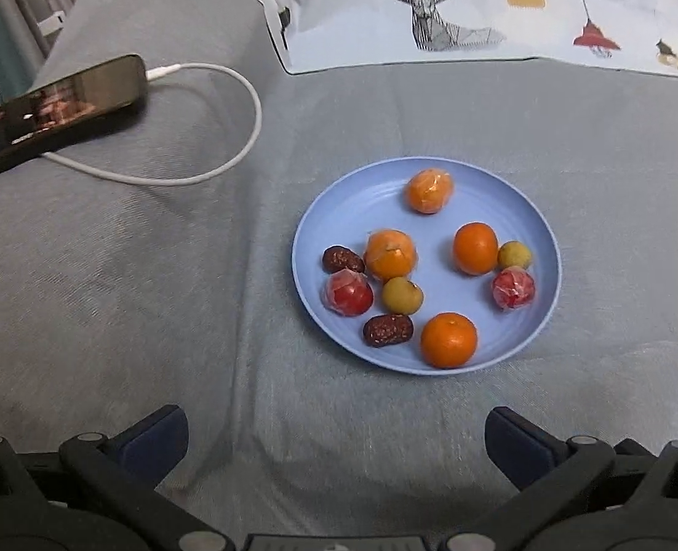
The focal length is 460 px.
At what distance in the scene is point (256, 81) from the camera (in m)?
0.427

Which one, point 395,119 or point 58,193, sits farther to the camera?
point 395,119

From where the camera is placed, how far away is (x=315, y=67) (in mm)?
547

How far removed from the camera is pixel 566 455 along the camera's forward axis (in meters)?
0.091

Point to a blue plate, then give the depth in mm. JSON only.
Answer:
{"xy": [341, 199], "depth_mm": 381}

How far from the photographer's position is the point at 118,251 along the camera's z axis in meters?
0.215

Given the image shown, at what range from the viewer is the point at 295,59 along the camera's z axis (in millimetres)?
554

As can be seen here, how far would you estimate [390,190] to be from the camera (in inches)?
15.43

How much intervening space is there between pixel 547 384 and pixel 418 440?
0.099 metres

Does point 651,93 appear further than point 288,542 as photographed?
Yes

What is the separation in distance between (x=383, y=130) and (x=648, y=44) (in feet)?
1.609

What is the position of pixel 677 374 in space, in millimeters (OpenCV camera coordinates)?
(257, 71, 271)

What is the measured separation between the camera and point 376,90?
0.506 meters

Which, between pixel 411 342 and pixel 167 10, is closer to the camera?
pixel 411 342

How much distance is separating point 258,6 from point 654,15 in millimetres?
618

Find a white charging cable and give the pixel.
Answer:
(258, 113)

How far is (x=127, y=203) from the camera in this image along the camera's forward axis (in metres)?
0.228

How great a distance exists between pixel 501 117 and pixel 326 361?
32.8 cm

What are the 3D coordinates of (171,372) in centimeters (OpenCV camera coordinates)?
(-8.8, 5.0, 22.5)

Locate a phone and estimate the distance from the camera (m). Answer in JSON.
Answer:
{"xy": [39, 119], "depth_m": 0.235}
